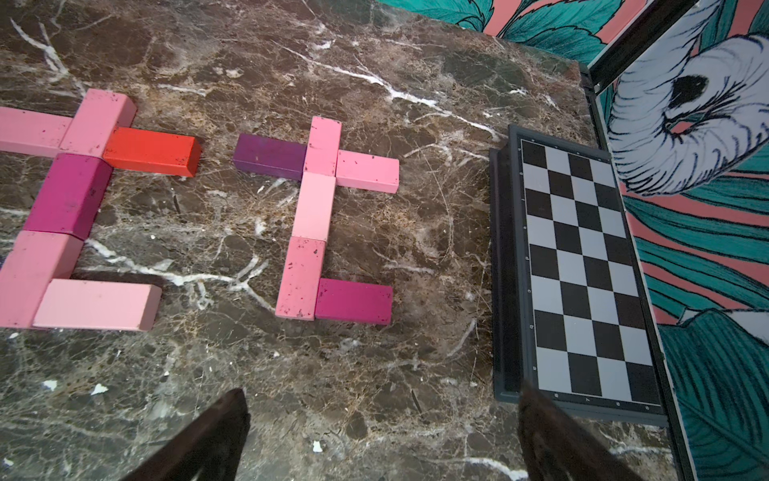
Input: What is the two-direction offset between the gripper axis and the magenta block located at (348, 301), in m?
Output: left 0.027 m / down 0.045 m
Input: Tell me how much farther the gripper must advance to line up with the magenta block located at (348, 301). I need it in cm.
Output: 11.2 cm
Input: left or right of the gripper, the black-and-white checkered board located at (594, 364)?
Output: right
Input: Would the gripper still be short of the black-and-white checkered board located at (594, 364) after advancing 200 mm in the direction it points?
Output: no
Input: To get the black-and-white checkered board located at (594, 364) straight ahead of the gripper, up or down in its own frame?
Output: down
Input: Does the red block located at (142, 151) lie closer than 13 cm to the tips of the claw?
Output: no
